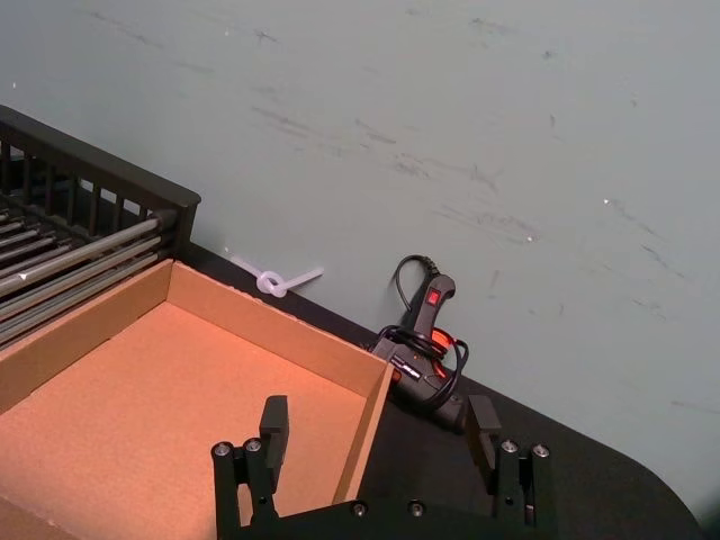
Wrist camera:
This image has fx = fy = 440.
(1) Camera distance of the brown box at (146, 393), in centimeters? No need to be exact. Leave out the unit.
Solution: 29
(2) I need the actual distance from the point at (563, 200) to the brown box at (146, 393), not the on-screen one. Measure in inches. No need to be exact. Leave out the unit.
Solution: 13
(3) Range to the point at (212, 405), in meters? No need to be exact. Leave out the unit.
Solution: 0.30
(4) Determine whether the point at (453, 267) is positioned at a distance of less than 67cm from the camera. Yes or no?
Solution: Yes.
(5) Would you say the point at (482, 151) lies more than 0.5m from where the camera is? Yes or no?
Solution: No.
